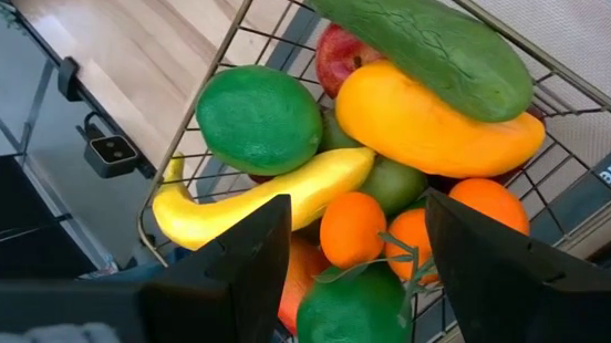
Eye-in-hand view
With depth measured from the camera, does `depth(the cucumber at (444,48)) < depth(the red apple at (342,54))` hold? Return JSON.
=> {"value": "yes"}
Does the cucumber at (444,48) miss out on being the less distant of it and the red apple at (342,54) from the lens? Return JSON.
=> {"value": "no"}
An arrow drawn on the photo from the cucumber at (444,48) to the red apple at (342,54) points which way horizontally, left or right? Return JSON.
=> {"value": "left"}
From the camera's view, to catch the round green fruit at (259,120) before it topples sideways into the cucumber at (444,48), put the support on its left or right side? Return JSON.
=> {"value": "right"}
Reading the picture upward from its lower edge, which comes last, the round green fruit at (259,120) or the cucumber at (444,48)? Return JSON.
=> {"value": "the cucumber"}
